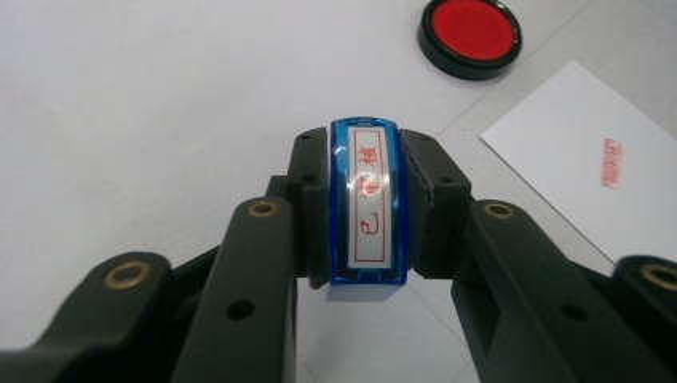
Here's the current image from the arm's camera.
Input: how far away is pixel [67, 339] from the camera in this shot
(Unit: centimetres)
Output: 4.7
Input: how far away is pixel [444, 144] from the camera in this shot
(Unit: centimetres)
Output: 20.6
Input: How far off is pixel [296, 106] from whoever took this picture (centimetres)?
Output: 20.7
Input: How far from the camera would you say pixel [18, 248] is (centimetres)?
Output: 16.1
Input: So how much further back is pixel [197, 216] than pixel [352, 193], then (centimetres)?
Output: 8.4
Input: How far from the camera would you say pixel [444, 272] is (centimetres)?
Output: 9.2
